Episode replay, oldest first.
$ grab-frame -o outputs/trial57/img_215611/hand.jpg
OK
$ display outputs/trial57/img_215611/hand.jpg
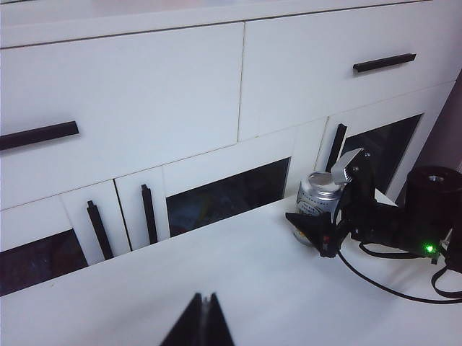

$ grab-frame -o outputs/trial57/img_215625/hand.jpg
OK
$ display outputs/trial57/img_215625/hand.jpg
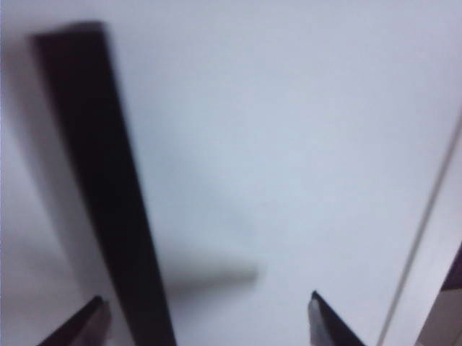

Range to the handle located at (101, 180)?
3.5 in

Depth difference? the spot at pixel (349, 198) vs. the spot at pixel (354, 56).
0.9 in

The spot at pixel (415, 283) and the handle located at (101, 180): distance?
5.1 in

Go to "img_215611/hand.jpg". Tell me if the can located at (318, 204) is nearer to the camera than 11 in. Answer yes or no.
no

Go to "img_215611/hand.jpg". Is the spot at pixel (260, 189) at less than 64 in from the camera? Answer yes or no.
yes

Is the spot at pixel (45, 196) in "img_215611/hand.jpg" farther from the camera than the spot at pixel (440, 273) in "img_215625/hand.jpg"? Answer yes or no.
yes

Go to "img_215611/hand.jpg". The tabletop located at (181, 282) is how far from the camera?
18.6 in

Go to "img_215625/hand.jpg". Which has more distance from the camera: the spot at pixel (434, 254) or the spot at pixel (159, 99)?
the spot at pixel (434, 254)

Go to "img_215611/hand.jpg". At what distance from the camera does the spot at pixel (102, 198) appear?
18.7 in

